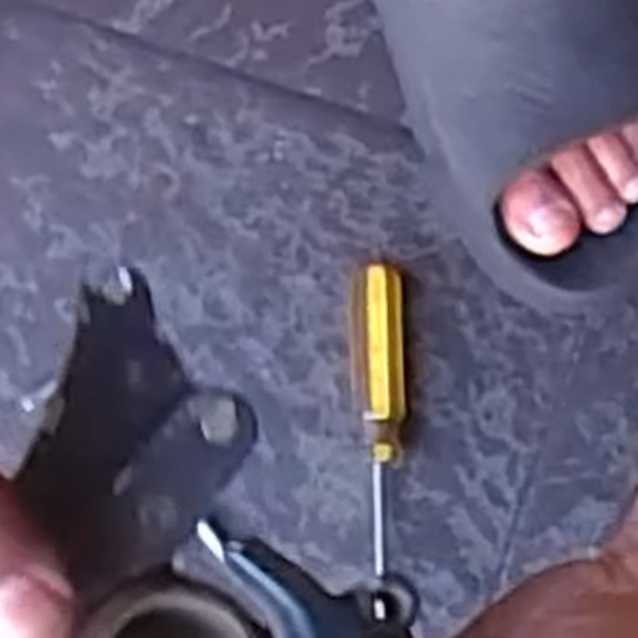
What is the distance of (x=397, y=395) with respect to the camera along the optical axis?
23.89 inches

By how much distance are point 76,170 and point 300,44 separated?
0.384 feet

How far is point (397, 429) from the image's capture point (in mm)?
604

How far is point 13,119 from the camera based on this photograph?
656mm

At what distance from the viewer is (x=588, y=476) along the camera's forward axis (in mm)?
607

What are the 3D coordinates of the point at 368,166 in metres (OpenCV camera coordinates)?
(0.022, -0.068, 0.651)

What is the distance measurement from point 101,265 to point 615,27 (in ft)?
0.798

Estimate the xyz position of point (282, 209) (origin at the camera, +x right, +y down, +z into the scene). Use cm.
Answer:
(-1.6, -4.8, 64.5)

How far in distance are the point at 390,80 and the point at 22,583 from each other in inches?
17.25

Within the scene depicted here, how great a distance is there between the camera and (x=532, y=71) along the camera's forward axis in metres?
0.607

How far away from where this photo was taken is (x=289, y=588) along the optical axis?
272 mm

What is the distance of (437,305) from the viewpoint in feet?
2.071

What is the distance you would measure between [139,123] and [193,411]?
371mm

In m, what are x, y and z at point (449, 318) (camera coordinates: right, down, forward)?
(0.057, 0.000, 0.630)

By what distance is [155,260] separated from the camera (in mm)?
637

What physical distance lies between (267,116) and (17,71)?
0.115 meters

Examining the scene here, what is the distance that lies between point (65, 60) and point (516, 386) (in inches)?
9.94

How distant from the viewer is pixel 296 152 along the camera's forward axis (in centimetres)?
65.3
